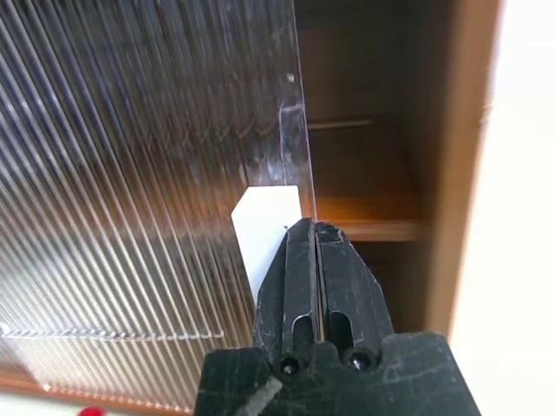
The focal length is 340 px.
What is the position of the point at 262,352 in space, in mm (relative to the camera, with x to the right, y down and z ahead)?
(-2, 27, 64)

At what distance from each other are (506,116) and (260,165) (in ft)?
0.28

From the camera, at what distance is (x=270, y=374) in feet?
0.20

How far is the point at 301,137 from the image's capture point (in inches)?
4.91

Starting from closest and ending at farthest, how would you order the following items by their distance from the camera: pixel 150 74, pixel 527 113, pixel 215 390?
pixel 215 390 → pixel 527 113 → pixel 150 74

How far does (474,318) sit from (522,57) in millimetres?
119

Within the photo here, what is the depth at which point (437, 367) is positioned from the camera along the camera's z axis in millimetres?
60

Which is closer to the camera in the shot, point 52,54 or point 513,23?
point 513,23

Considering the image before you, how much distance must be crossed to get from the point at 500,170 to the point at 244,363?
115mm

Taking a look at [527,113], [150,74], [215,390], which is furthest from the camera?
[150,74]

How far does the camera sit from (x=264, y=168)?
13.5 centimetres

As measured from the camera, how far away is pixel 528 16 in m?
0.10

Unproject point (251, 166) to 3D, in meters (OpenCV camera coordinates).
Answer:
(-0.009, -0.017, 0.138)

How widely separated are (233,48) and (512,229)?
131 millimetres

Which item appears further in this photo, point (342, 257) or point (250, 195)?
point (250, 195)

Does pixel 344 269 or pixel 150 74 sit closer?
pixel 344 269

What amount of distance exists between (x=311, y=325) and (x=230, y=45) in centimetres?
10.3

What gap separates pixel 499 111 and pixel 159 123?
13.2cm

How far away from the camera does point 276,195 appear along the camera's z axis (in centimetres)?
11.9

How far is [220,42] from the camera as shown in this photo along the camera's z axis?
126 millimetres

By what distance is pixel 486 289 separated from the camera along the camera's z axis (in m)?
0.15

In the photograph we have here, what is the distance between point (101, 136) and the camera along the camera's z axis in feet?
0.55

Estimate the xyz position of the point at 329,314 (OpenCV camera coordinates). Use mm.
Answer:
(12, 23, 74)
